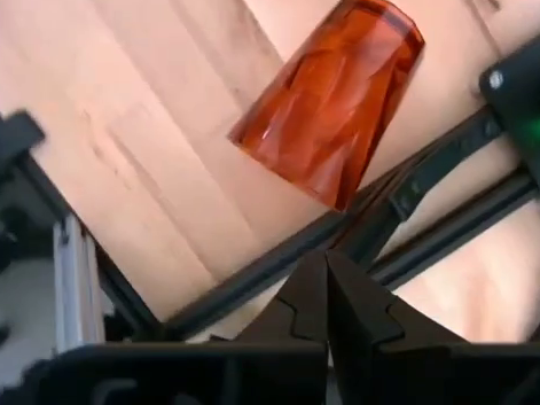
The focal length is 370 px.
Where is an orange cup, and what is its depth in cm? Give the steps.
Pixel: (311, 129)
Endpoints: (289, 61), (388, 122)
Size in the image = sqrt((388 - 289)**2 + (122 - 61)**2) = 116 px
True size ~ 6.8 cm
Depth = focal length * true size / size in the image = 370 * 6.8 / 116 = 21.7 cm
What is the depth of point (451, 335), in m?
0.060
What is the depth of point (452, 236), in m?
0.272
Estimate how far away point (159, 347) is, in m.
0.035
